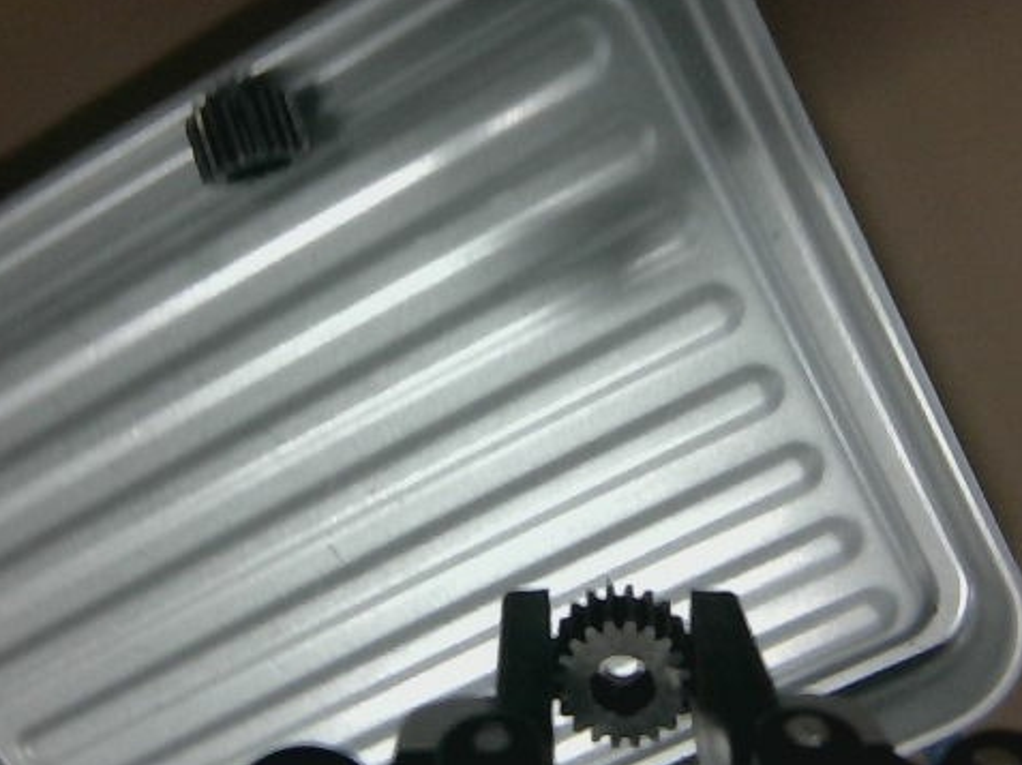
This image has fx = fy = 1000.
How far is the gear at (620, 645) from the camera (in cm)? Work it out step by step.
True size ≈ 2.0 cm
Edges: (618, 594), (626, 737)
Apparent size = sqrt((626 - 618)^2 + (737 - 594)^2) = 143 px
Distance = focal length * true size / apparent size = 1000 * 2.0 / 143 = 14.0 cm
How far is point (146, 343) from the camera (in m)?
0.22
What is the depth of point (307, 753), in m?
0.11
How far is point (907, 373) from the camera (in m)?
0.22
